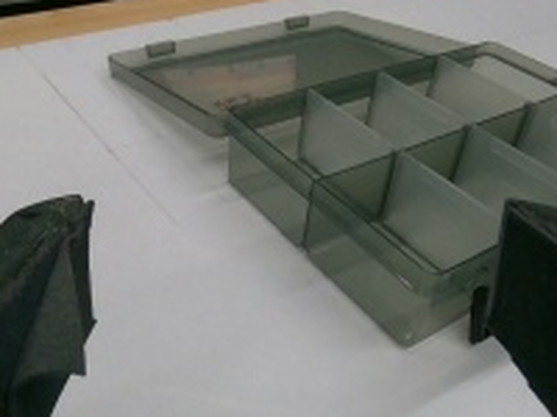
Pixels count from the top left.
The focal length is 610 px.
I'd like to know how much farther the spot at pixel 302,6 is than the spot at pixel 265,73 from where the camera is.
Depth difference is 0.11m.
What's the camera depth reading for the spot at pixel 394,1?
0.55m from the camera.
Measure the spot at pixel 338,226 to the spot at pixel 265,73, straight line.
They're about 0.20m apart.
